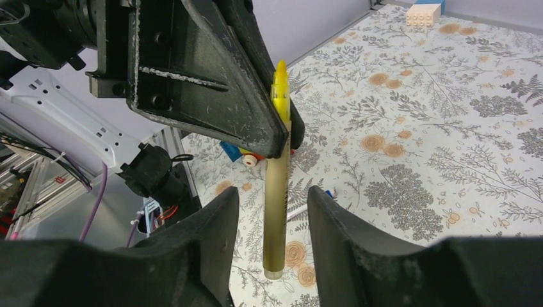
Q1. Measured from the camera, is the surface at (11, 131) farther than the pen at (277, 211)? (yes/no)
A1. yes

